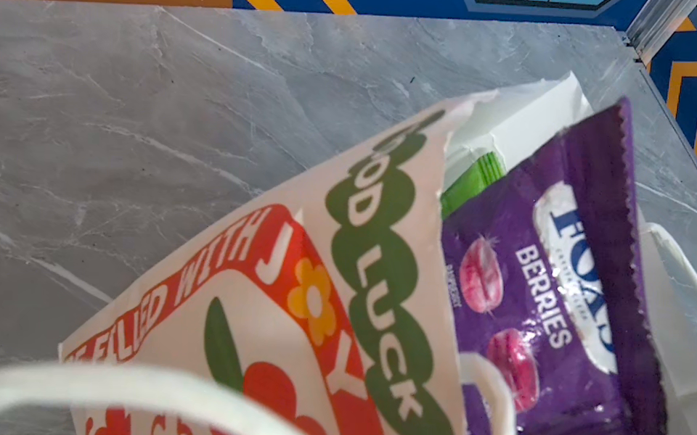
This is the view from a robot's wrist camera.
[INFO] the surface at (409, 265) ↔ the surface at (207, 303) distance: 6.7 cm
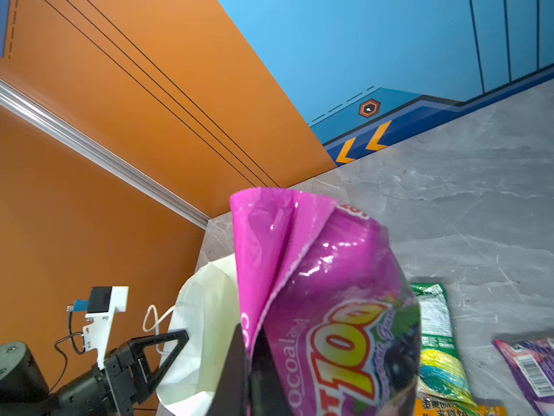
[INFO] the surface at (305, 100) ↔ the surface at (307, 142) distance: 12.1 cm
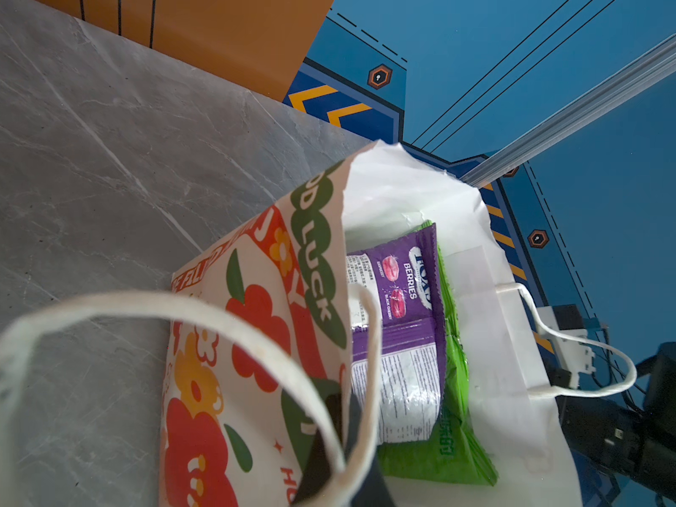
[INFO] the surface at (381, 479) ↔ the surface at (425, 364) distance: 13.7 cm
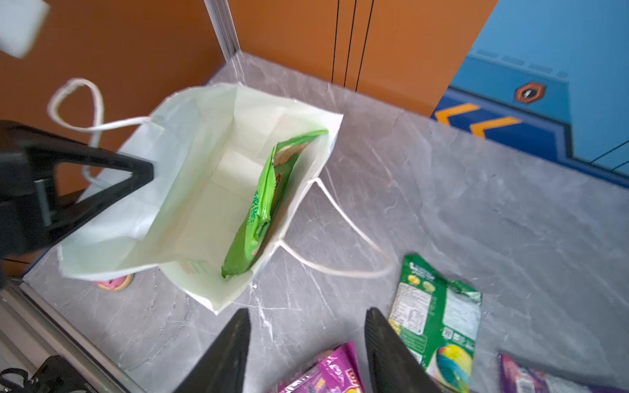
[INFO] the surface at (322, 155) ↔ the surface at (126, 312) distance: 43.6 cm
